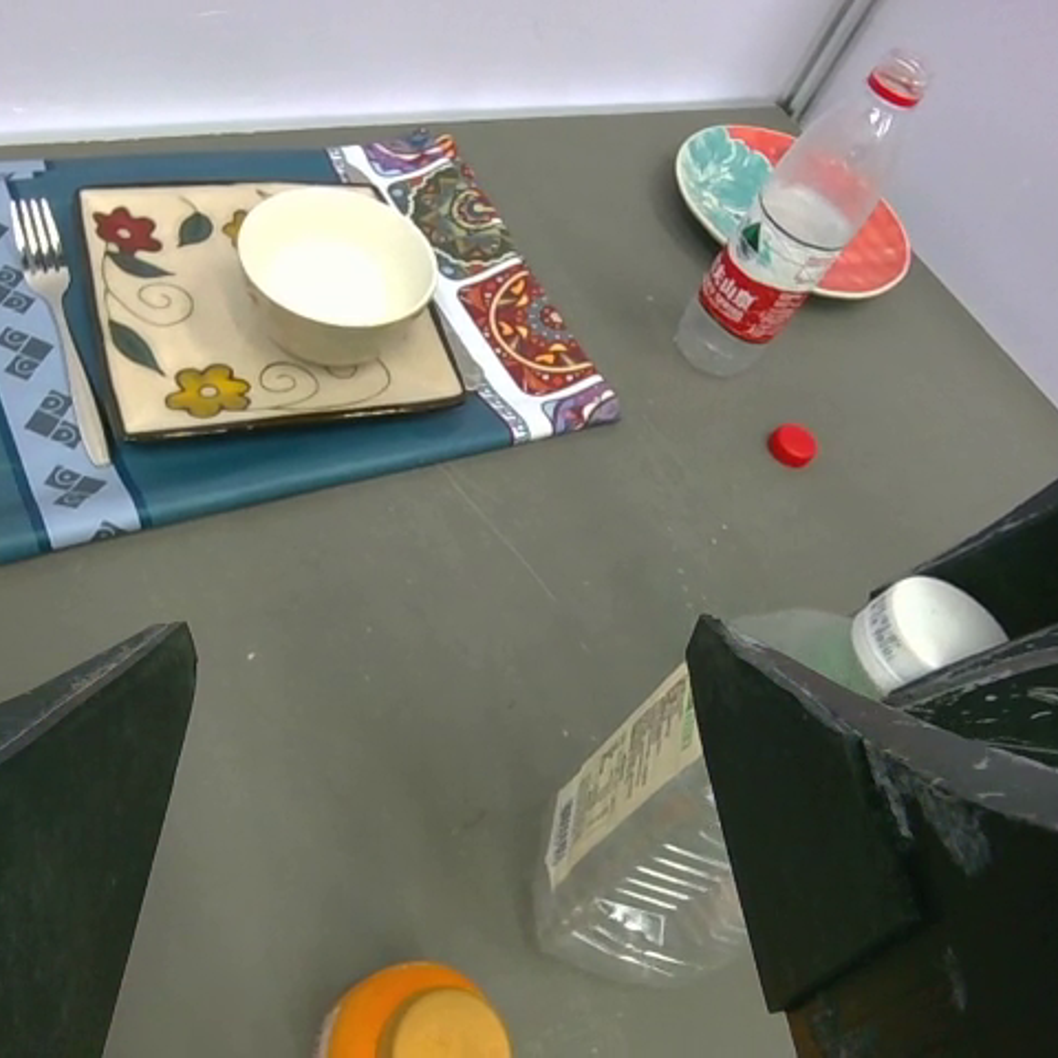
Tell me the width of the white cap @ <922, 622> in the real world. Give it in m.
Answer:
0.027 m
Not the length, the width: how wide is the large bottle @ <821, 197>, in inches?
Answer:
2.4 in
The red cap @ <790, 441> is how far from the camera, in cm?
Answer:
60.0 cm
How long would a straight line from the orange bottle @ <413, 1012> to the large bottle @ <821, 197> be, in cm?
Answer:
49.2 cm
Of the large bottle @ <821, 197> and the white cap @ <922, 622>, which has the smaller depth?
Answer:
the white cap
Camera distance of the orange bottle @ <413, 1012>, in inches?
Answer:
10.5 in
